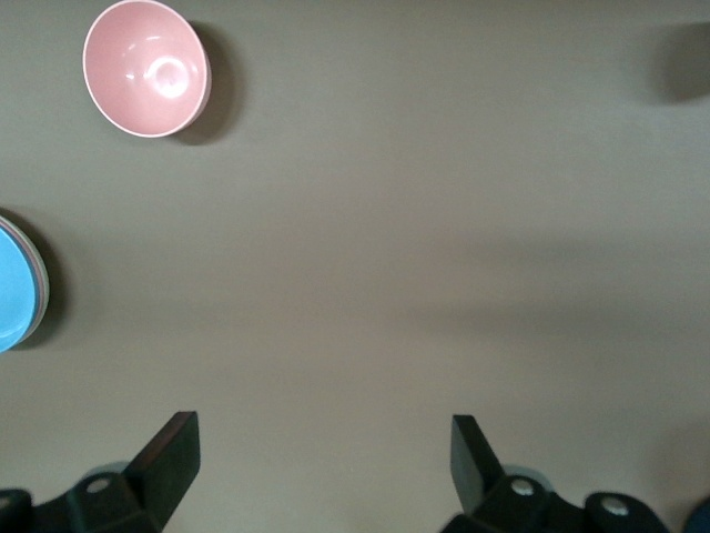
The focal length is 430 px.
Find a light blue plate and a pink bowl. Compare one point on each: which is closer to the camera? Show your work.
Light blue plate: at (18, 282), depth: about 56.3 cm
Pink bowl: at (146, 66), depth: about 48.4 cm
Compare the depths: 48.4 < 56.3
Closer: pink bowl
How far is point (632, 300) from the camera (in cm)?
52.0
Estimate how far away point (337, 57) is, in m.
0.480
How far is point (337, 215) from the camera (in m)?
0.521
